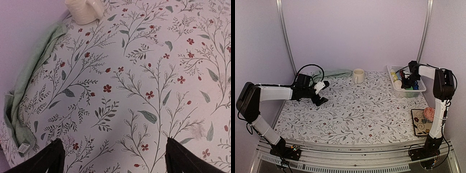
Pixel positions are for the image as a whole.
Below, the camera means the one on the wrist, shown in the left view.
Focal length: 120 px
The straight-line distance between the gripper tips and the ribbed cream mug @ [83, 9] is 12.7 inches.
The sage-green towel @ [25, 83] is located 13.2 inches from the end effector's fingertips.
